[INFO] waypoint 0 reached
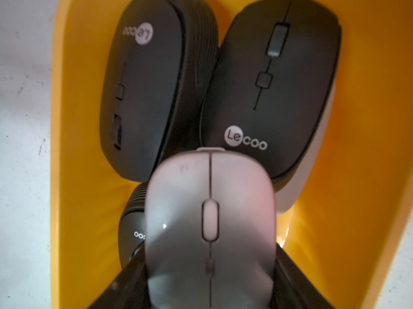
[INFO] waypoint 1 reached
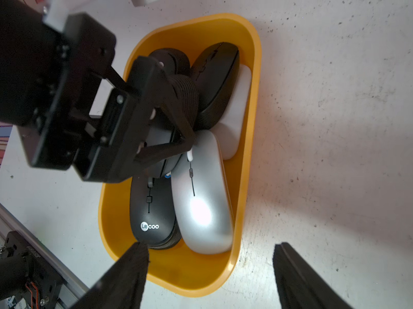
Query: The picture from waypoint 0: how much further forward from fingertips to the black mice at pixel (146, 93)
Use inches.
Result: 0.9 inches.
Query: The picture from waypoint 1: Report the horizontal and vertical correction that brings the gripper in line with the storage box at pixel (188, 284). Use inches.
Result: Left: 1.0 inches and down: 3.2 inches.
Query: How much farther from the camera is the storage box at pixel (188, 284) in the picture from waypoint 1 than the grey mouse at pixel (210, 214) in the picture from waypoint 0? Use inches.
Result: 3.0 inches.
